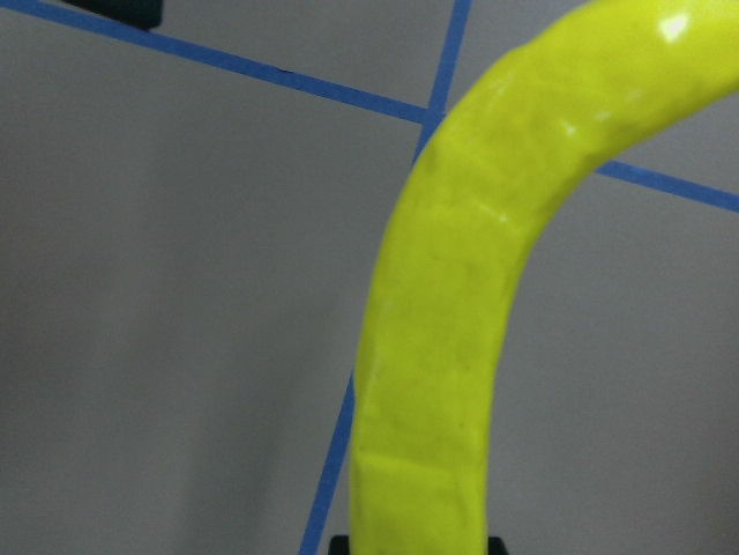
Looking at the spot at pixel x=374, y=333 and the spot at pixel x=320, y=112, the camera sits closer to the spot at pixel x=374, y=333.
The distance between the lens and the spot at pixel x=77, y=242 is 324 mm.
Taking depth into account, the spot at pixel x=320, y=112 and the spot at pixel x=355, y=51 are 43 mm apart.
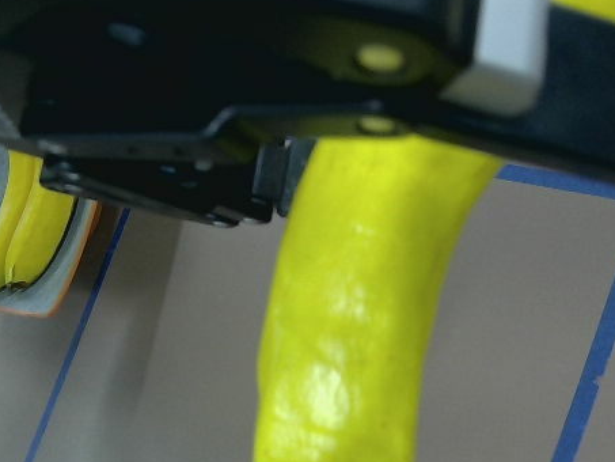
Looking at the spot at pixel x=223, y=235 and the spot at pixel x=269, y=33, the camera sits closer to the spot at pixel x=269, y=33.
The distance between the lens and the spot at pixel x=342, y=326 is 112 mm.
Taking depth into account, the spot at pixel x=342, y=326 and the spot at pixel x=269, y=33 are 56 mm apart.
